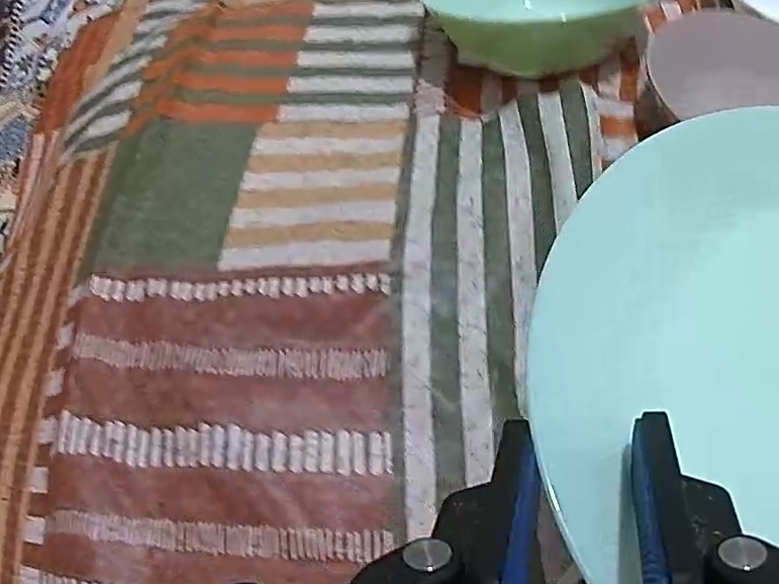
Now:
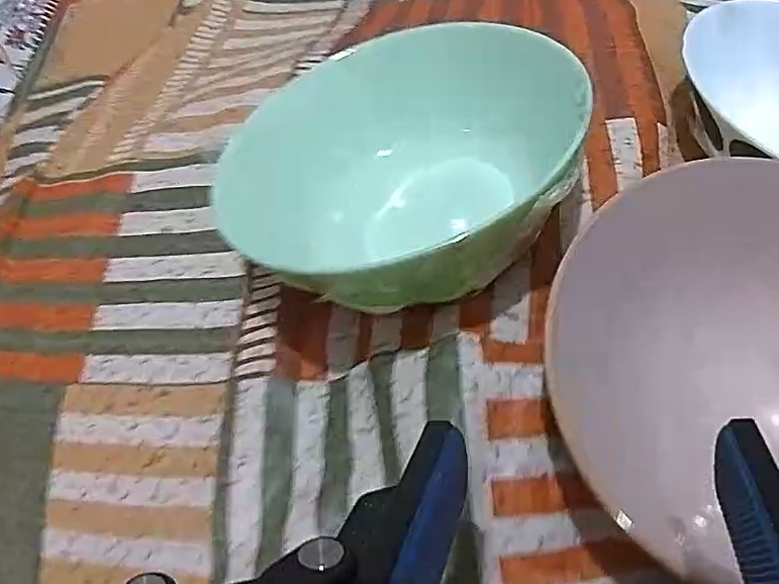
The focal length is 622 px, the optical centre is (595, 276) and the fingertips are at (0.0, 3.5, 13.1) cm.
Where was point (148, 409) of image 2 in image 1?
[338, 134]
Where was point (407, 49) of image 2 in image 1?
out of view
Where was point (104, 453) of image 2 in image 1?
[298, 159]
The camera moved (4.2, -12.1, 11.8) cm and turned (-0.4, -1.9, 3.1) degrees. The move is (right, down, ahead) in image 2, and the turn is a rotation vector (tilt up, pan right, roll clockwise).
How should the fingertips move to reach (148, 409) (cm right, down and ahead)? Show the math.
In image 1: (338, 134)
Lens distortion: too large to triangulate
Estimated depth ≈ 18.7 cm
Right of the camera ≈ -17.0 cm
Down from the camera ≈ 5.1 cm
From the fingertips = (right, down, depth) − fingertips = (-17.0, 5.1, 18.7) − (0.0, 3.5, 13.1) = (-17.0, 1.6, 5.6) cm
Between the fingers? no
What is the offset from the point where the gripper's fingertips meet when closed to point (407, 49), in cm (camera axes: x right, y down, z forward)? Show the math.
In image 1: out of view, so can't triangulate
Estimated depth ≈ 25.1 cm
Right of the camera ≈ -8.2 cm
Down from the camera ≈ -10.0 cm
From the fingertips = (right, down, depth) − fingertips = (-8.2, -10.0, 25.1) − (0.0, 3.5, 13.1) = (-8.2, -13.5, 12.0) cm
Between the fingers? no
